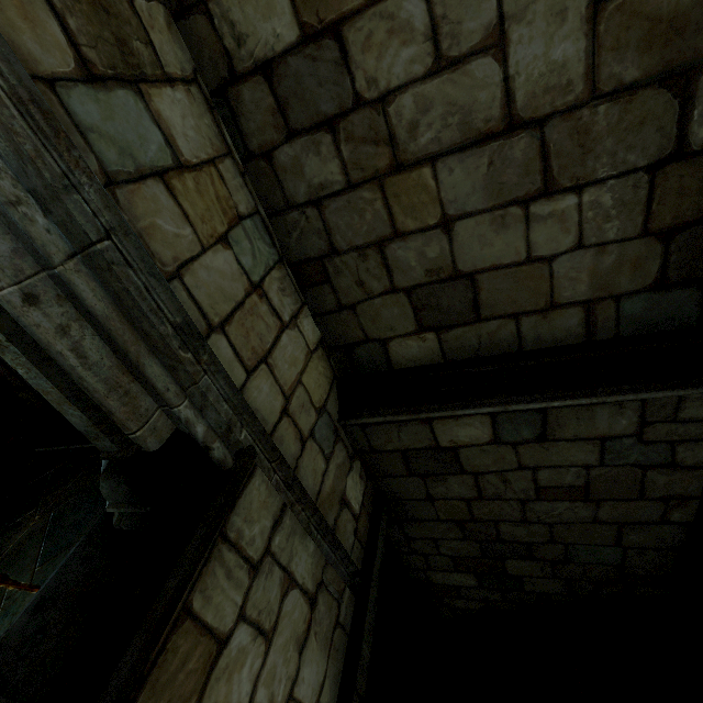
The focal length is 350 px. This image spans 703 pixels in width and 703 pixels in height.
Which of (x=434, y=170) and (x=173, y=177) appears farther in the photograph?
(x=434, y=170)

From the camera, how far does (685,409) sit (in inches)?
86.3

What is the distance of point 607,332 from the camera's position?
236 centimetres

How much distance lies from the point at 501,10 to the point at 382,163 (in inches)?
32.1

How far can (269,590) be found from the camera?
73.6 inches

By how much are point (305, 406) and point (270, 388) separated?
1.41ft

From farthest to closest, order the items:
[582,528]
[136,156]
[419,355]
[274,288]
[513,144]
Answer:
[582,528]
[419,355]
[274,288]
[513,144]
[136,156]

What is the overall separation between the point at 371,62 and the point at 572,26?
36.4 inches

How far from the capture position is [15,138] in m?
1.12

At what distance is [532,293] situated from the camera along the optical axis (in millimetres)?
2328

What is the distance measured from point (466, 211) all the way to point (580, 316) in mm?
1065

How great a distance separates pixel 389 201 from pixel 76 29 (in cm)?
157

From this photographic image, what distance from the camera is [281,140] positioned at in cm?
212

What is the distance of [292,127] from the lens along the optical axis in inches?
81.5

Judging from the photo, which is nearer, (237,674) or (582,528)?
(237,674)

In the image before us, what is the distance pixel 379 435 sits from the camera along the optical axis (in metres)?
2.96

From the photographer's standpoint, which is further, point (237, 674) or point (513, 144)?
point (513, 144)

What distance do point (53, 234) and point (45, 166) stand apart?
0.75ft

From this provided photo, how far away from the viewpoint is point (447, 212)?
2148 mm

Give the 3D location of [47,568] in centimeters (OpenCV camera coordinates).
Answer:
(-238, 170, 275)

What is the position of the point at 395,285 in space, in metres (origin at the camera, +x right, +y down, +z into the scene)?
(0.32, -0.47, 2.50)

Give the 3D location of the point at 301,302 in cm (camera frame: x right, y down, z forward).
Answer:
(-38, -38, 270)

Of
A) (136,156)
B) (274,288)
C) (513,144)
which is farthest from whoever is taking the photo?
(274,288)
